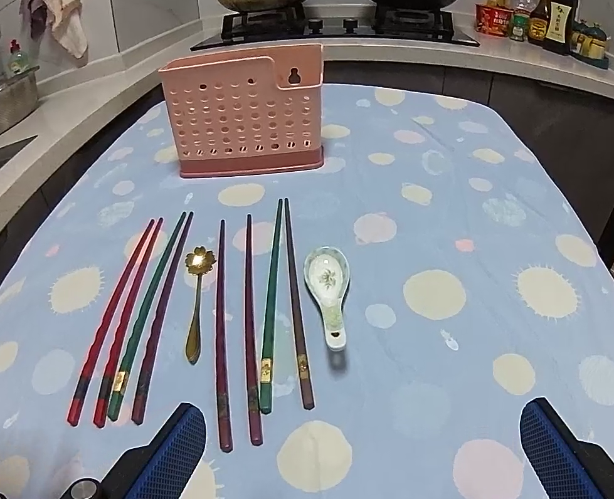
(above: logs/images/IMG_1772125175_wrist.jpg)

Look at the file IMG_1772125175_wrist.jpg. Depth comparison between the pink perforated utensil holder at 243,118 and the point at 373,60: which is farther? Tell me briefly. The point at 373,60, by depth.
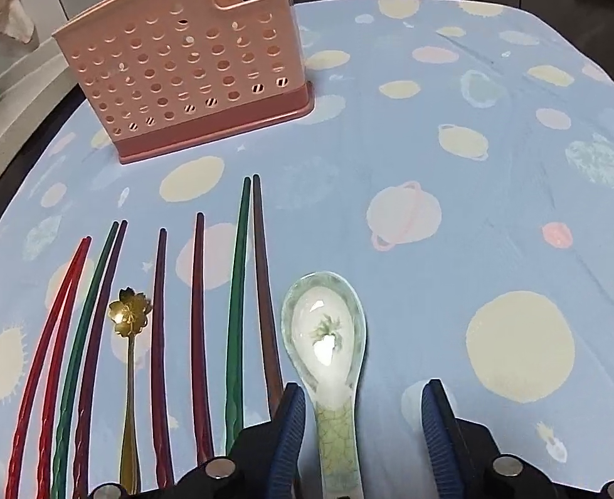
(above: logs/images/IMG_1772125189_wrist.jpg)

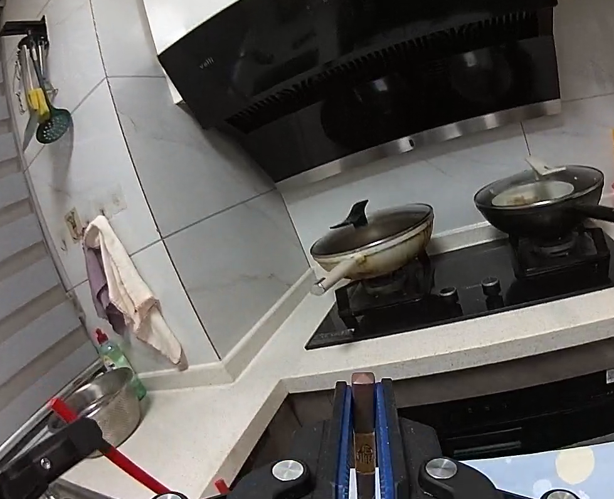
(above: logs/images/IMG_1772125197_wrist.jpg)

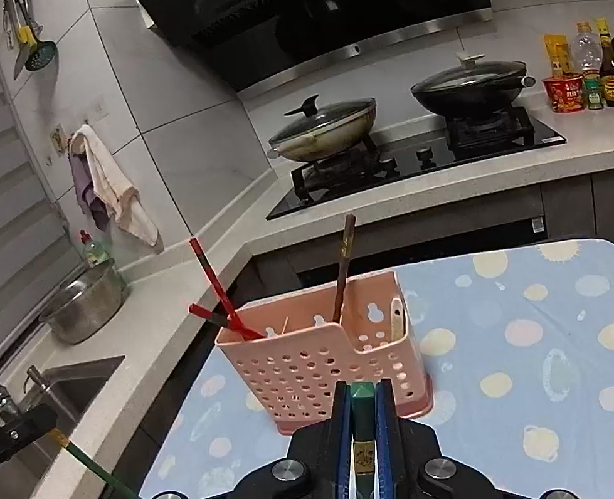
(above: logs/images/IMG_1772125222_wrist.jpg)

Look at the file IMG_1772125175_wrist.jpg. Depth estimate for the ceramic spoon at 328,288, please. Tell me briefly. About 31.1 cm from the camera.
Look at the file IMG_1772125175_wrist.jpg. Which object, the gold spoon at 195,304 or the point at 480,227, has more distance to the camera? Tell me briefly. The farther one is the point at 480,227.
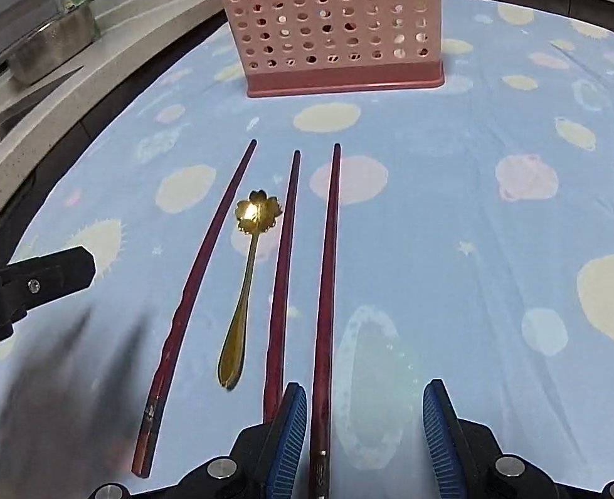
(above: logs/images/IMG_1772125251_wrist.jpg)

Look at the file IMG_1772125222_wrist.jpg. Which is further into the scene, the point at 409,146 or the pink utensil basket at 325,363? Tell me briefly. The point at 409,146 is the farther one.
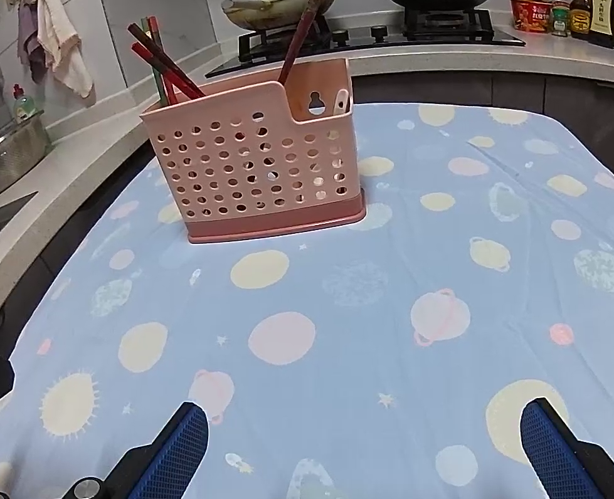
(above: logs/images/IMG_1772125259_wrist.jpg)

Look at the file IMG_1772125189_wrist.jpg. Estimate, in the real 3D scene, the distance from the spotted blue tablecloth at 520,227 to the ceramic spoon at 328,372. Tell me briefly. Roughly 12.8 cm in a straight line.
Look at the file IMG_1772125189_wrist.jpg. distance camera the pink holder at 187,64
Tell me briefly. The depth is 25.8 cm.
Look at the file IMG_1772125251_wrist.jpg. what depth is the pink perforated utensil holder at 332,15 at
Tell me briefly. Approximately 27.5 cm.
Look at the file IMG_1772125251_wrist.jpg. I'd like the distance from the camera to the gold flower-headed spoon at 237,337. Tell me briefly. Looks like 18.2 cm.
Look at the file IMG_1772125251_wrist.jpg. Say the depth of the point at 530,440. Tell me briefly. It's about 11.9 cm away.
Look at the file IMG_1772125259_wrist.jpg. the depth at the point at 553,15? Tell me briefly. Close to 83.8 cm.
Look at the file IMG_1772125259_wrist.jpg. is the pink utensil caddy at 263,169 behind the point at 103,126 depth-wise no
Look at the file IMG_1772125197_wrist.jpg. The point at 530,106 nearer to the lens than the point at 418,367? no
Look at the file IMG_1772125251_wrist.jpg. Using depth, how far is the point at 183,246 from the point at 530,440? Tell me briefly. approx 21.4 cm
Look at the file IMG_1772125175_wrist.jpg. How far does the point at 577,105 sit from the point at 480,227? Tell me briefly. Around 76.1 cm.
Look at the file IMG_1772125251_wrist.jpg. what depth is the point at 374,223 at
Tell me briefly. 21.0 cm from the camera.
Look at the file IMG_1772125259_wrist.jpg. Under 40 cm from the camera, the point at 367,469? yes
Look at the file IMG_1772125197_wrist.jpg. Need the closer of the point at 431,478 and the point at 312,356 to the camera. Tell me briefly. the point at 431,478
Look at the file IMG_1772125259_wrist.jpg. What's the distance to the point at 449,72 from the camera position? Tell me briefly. The camera is 69.7 cm from the point at 449,72.
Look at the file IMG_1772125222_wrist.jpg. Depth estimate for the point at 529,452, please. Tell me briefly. Estimated at 26.5 cm.
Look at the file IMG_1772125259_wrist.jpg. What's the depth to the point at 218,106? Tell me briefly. It's about 29.8 cm away.
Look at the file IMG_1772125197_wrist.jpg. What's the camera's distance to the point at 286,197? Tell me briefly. 130.5 cm from the camera.
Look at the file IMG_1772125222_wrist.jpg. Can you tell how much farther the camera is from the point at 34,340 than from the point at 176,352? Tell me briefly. 24.9 cm farther.
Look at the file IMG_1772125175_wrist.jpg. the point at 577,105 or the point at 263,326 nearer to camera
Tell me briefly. That would be the point at 263,326.
